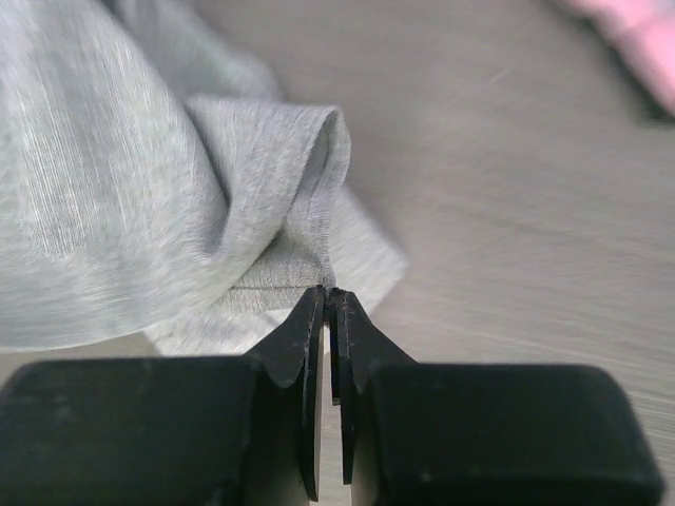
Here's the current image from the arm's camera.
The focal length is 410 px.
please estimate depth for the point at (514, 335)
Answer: The distance from the camera to the point at (514, 335) is 30.5 cm.
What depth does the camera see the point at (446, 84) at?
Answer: The image puts the point at (446, 84) at a depth of 27.8 cm.
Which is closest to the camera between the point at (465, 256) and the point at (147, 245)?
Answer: From the camera's viewpoint, the closer of the point at (465, 256) and the point at (147, 245) is the point at (147, 245).
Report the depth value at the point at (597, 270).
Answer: The point at (597, 270) appears at a camera distance of 30.2 cm.
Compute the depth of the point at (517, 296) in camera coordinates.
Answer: Along the camera's viewing axis, the point at (517, 296) is 30.1 cm out.
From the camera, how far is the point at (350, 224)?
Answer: By my estimate, the point at (350, 224) is 27.8 cm from the camera.
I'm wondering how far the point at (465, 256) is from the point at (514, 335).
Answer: The real-world distance between the point at (514, 335) and the point at (465, 256) is approximately 7.1 cm.
